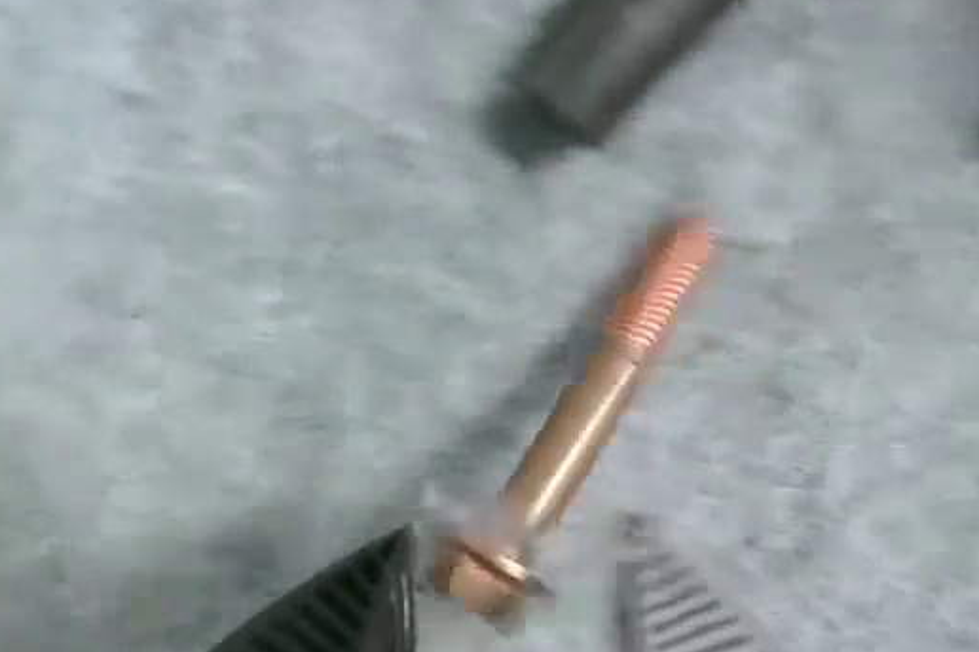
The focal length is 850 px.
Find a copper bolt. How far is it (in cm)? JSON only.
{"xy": [484, 573], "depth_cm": 14.2}
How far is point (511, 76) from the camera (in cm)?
13.2
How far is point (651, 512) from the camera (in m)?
0.16
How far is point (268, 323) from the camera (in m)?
0.15
